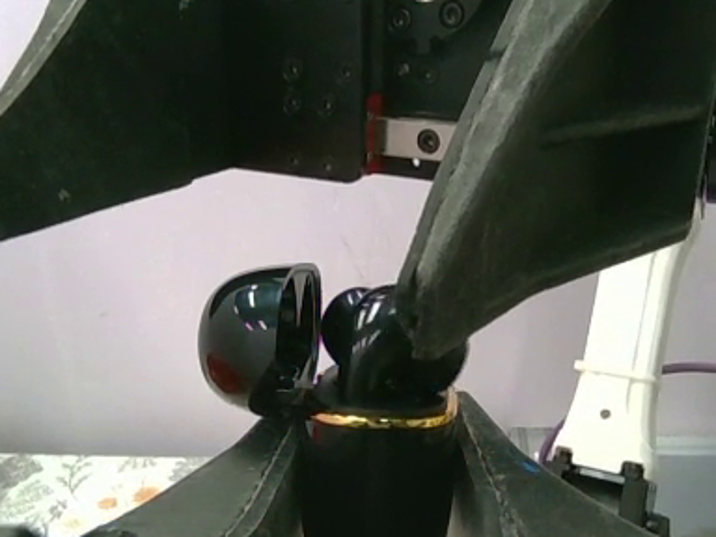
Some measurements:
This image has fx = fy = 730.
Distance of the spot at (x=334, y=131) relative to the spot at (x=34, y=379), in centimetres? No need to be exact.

~78 centimetres

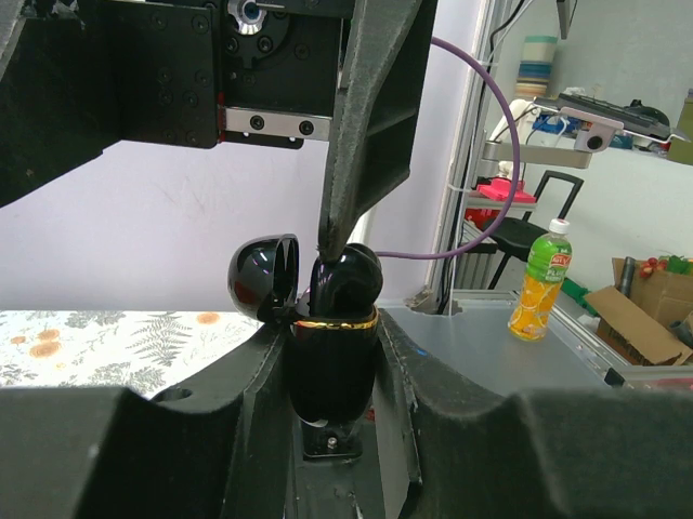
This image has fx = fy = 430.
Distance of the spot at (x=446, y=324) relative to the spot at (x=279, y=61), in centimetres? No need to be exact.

~69 centimetres

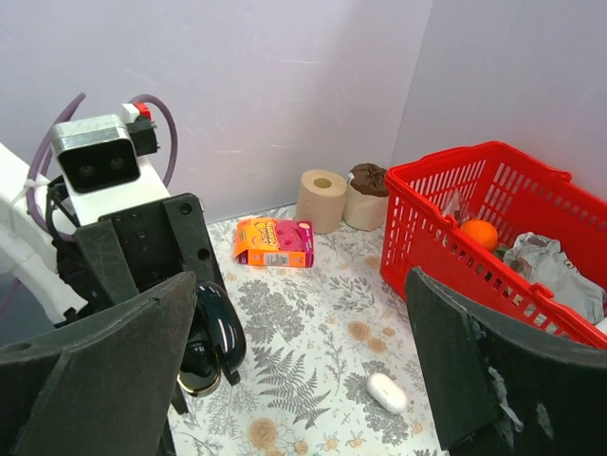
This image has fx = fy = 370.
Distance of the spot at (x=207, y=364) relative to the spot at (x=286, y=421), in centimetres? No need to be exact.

~40 centimetres

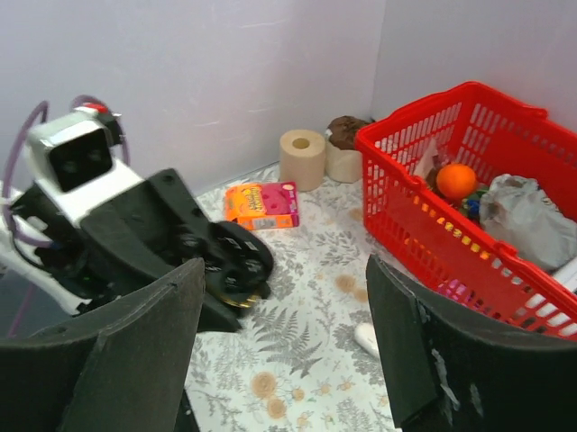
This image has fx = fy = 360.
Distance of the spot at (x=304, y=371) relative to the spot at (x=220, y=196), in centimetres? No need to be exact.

~45 centimetres

